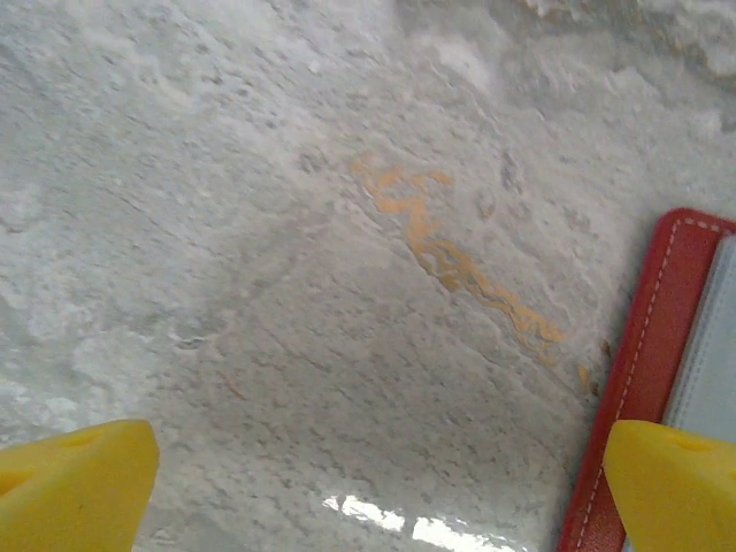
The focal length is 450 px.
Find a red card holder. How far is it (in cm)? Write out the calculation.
Pixel: (688, 235)
Opposite edges: (611, 373), (668, 394)
Size in pixels = √((668 − 611)² + (394 − 373)²) = 61 px
Actual size ≈ 1.5 cm
Depth = focal length × actual size / size in pixels = 450 × 1.5 / 61 = 11.1 cm
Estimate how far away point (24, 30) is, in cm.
13.0
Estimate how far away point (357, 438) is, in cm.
11.9
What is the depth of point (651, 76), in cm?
11.5
